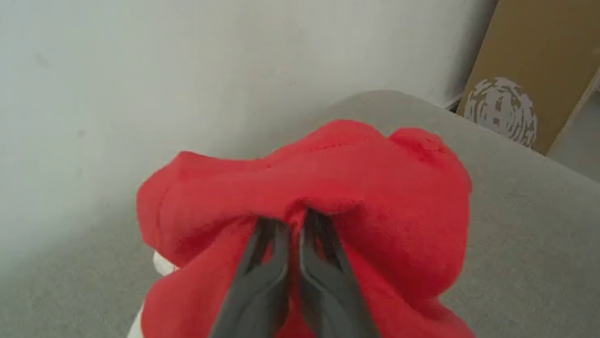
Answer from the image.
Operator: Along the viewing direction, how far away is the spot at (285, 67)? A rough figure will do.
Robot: I'd say 59 centimeters.
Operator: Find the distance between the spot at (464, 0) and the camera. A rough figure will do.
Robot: Looks like 87 centimeters.
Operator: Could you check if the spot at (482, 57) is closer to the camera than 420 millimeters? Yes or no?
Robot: no
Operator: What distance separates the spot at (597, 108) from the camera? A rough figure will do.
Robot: It's about 116 centimeters away.
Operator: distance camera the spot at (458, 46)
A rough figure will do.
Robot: Roughly 98 centimeters.
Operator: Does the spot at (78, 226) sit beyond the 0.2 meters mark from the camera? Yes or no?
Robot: yes
